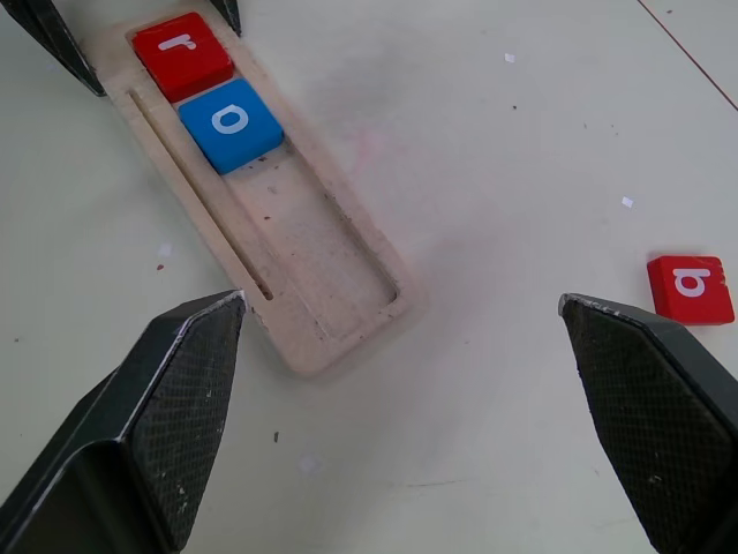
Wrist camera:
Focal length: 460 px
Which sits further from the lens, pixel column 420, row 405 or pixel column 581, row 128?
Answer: Pixel column 581, row 128
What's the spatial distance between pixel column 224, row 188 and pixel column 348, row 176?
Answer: 5.1 cm
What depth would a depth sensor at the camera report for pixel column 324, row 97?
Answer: 20.2 cm
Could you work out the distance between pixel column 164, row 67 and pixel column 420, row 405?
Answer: 17.3 cm
